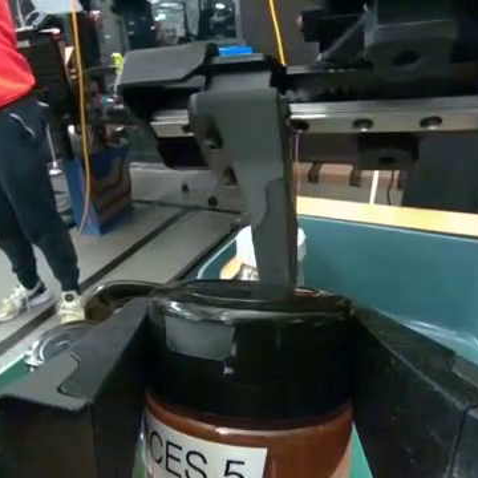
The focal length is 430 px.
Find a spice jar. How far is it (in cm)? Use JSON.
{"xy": [250, 389], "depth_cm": 7.5}
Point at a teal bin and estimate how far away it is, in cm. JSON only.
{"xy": [413, 272], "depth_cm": 34.3}
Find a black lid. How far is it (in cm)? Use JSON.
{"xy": [250, 351], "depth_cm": 7.5}
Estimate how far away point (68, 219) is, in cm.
296.7
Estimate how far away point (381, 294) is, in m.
0.363
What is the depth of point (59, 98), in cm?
212.3
